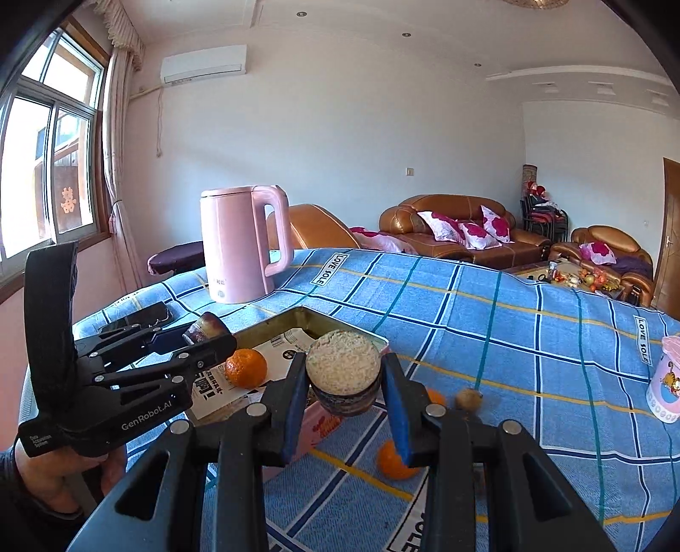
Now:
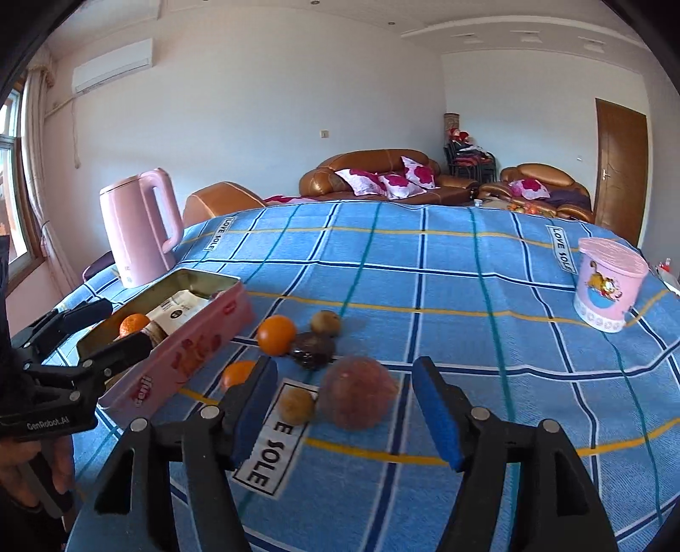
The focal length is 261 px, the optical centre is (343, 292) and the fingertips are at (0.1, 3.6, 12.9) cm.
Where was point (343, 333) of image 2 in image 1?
[480, 410]
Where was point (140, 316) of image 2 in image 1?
[253, 352]
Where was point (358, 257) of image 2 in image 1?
[483, 329]
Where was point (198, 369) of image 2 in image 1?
[333, 431]
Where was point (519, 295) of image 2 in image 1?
[610, 385]
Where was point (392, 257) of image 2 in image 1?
[513, 335]
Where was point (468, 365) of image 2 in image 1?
[576, 449]
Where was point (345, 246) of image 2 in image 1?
[470, 315]
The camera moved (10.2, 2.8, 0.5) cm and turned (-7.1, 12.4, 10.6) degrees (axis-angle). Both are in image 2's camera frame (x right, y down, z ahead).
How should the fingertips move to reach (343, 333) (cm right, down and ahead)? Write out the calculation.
Match in image 1: (480, 410)
Lens distortion: too large to triangulate
Estimated depth ≈ 24.4 cm
Right of the camera = (x − centre x) × depth / focal length = (343 − 343) × 24.4 / 261 = 0.0 cm
Down from the camera = (y − centre y) × depth / focal length = (333 − 292) × 24.4 / 261 = 3.8 cm
From the fingertips = (right, down, depth) − fingertips = (0.0, 3.8, 24.4) − (0.1, 3.6, 12.9) = (-0.1, 0.2, 11.5) cm
Would the fingertips close on that exact spot? no
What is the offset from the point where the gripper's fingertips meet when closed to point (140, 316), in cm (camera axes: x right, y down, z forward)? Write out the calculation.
Match in image 1: (253, 352)
Lens distortion: too large to triangulate
Estimated depth ≈ 24.1 cm
Right of the camera ≈ -24.0 cm
Down from the camera ≈ 2.9 cm
From the fingertips = (right, down, depth) − fingertips = (-24.0, 2.9, 24.1) − (0.1, 3.6, 12.9) = (-24.1, -0.7, 11.2) cm
Would the fingertips close on that exact spot? no
